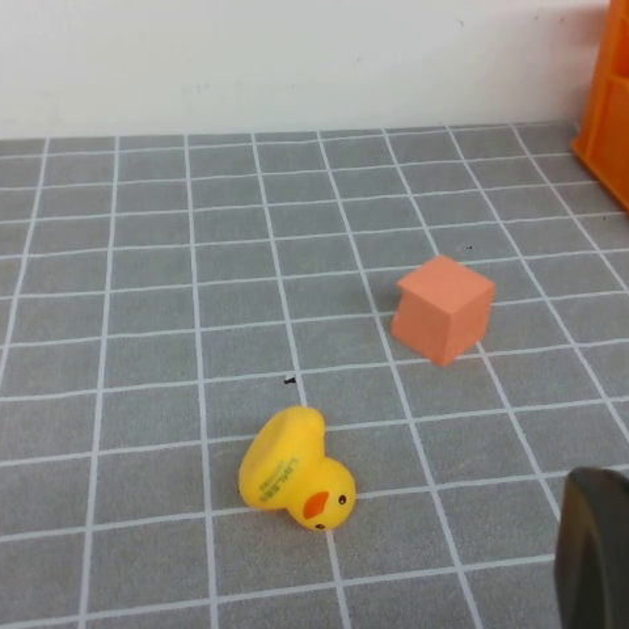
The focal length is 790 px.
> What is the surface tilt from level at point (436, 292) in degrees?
2°
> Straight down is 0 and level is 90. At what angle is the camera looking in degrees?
51°
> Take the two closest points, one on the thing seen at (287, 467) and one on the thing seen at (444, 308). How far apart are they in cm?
9.7 cm
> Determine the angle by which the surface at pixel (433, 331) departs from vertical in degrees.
1°
